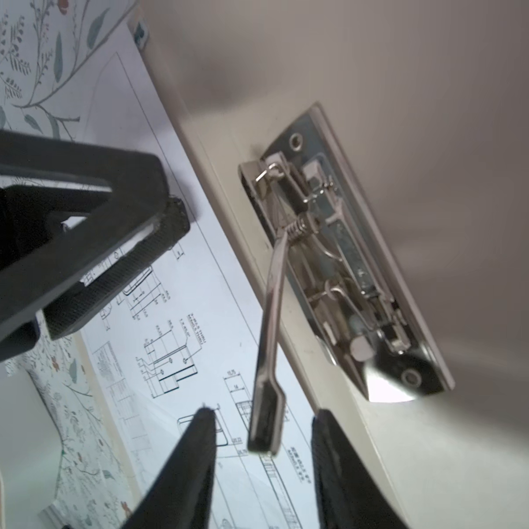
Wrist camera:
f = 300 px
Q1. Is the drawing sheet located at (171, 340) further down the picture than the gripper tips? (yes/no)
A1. no

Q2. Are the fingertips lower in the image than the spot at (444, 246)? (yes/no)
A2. yes

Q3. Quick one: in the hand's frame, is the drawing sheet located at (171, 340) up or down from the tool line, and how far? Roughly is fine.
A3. down by 4 cm

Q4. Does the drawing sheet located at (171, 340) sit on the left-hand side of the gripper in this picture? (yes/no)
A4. yes

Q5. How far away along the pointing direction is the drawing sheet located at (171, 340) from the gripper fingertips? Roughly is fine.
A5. 8 cm

